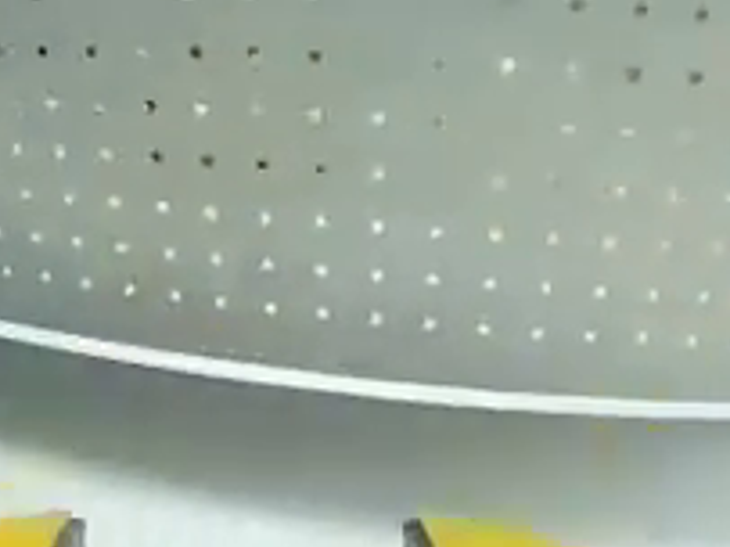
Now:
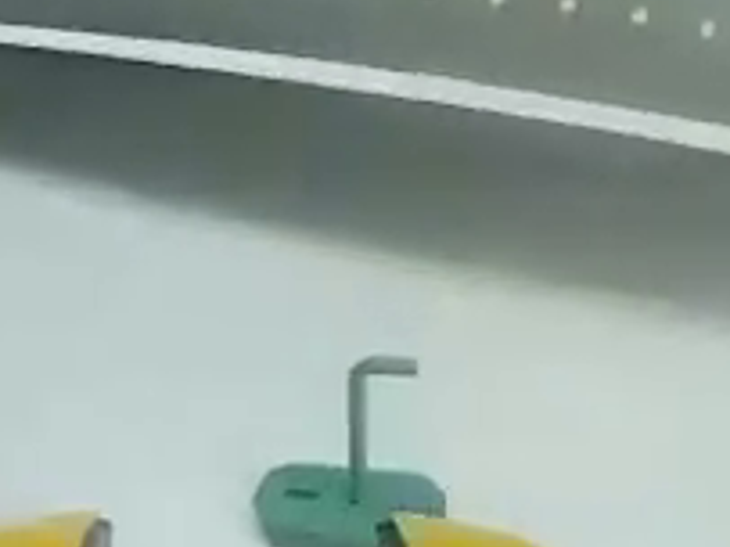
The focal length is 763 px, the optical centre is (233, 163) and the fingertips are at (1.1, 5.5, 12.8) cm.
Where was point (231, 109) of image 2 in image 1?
[102, 376]
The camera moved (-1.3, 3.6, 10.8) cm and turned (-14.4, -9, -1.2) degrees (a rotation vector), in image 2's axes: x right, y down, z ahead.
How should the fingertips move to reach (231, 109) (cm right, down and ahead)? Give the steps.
Match in image 1: (102, 376)
Lens distortion: too large to triangulate
Depth by eye ≈ 30.6 cm
Right of the camera = (x - centre x) × depth / focal length = (231 - 233) × 30.6 / 763 = -0.1 cm
Down from the camera = (y - centre y) × depth / focal length = (109 - 163) × 30.6 / 763 = -2.2 cm
Offset = (right, down, depth) - fingertips = (-0.1, -2.2, 30.6) - (1.1, 5.5, 12.8) = (-1.2, -7.7, 17.8) cm
Between the fingers? no
